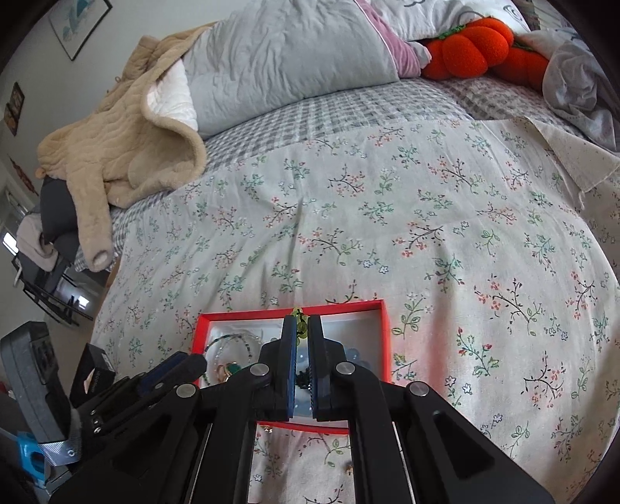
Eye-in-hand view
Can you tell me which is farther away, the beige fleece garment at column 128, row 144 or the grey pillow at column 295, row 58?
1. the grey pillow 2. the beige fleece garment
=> 2.
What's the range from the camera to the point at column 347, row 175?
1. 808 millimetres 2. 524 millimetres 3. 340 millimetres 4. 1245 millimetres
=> 3.
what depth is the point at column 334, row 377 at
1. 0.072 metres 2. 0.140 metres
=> 1.
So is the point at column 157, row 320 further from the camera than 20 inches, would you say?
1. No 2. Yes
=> 1.
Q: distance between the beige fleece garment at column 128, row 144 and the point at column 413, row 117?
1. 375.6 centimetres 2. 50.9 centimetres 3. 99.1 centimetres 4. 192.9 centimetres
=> 3.
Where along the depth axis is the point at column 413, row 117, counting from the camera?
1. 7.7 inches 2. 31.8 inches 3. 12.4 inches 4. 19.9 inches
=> 3.
